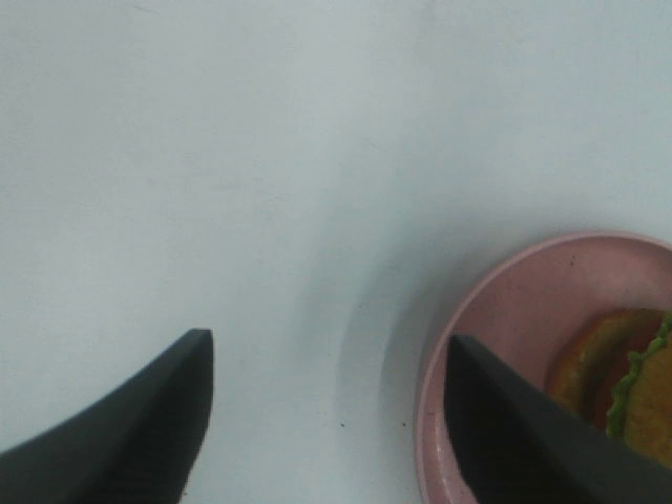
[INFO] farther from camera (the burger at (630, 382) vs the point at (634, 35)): the point at (634, 35)
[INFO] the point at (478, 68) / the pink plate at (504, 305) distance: 0.134 m
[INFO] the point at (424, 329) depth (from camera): 0.276 m
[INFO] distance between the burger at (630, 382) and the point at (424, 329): 0.095 m
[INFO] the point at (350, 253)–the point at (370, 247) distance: 0.011 m
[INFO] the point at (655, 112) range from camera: 0.313 m
